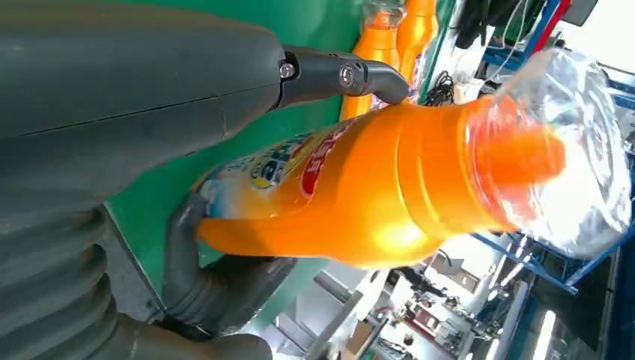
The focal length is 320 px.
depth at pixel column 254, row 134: 38.9 cm
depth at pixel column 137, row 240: 30.9 cm
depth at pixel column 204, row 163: 34.1 cm
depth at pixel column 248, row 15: 30.6 cm
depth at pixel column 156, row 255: 33.7 cm
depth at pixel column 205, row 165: 34.4 cm
